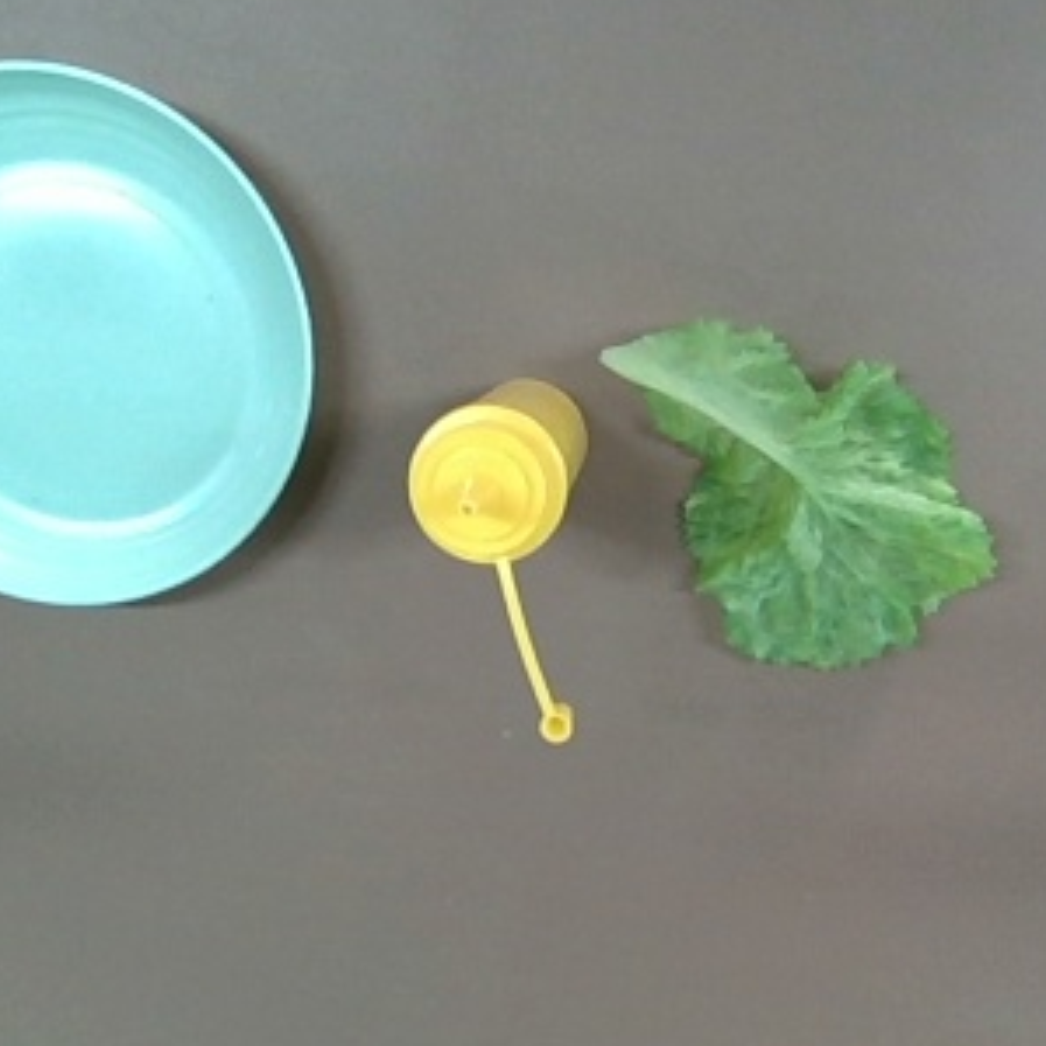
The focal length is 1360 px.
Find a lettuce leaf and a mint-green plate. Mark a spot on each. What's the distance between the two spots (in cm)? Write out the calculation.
Lettuce leaf: at (830, 526), depth ~ 53.0 cm
Mint-green plate: at (43, 299), depth ~ 52.1 cm
Offset across the image ~ 31.7 cm
Depth offset = 53.0 - 52.1 = 0.9 cm
Total distance = sqrt(offset across the image**2 + depth offset**2) = sqrt(31.7**2 + 0.9**2) = 31.7 cm
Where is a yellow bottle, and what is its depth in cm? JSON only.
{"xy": [495, 463], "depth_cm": 39.2}
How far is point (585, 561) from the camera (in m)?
0.553
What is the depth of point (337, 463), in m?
0.542
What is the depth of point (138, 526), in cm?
54.1
